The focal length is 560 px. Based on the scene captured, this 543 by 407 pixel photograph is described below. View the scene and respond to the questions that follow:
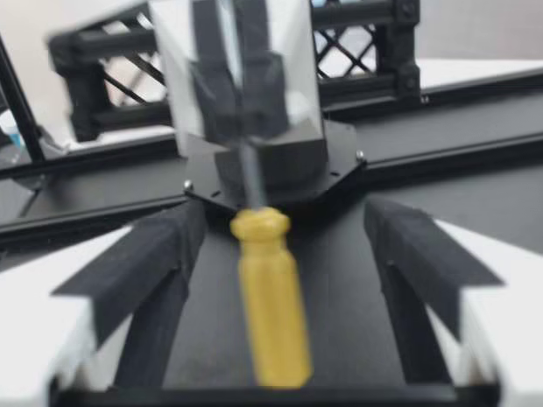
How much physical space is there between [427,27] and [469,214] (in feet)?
1.24

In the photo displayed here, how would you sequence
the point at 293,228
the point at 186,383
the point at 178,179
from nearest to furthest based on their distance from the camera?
the point at 186,383
the point at 293,228
the point at 178,179

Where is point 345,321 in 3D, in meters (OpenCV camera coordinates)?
(0.056, 0.089, 0.421)

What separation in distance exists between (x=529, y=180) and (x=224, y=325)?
0.34 meters

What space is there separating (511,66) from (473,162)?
0.900 ft

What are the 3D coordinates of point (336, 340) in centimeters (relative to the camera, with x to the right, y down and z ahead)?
(4.8, 10.0, 40.5)

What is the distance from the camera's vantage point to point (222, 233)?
0.55m

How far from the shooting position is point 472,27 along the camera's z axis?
0.79 m

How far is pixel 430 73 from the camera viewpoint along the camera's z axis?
0.81m

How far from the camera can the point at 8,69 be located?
712 mm

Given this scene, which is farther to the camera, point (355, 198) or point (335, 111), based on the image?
point (335, 111)

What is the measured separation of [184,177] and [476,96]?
401mm

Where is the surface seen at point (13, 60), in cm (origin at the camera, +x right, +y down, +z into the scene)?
(-33.2, -18.4, 71.8)

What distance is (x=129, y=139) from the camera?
776 mm

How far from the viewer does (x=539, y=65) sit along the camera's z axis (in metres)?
0.79

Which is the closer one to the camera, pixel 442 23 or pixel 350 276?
pixel 350 276

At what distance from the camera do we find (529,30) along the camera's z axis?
779 millimetres

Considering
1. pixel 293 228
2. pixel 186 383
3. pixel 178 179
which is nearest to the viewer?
pixel 186 383

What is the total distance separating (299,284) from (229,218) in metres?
0.14

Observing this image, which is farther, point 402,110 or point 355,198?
point 402,110

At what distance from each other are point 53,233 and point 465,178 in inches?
17.41

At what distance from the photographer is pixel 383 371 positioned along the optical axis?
0.38 metres

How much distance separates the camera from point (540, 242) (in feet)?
1.54
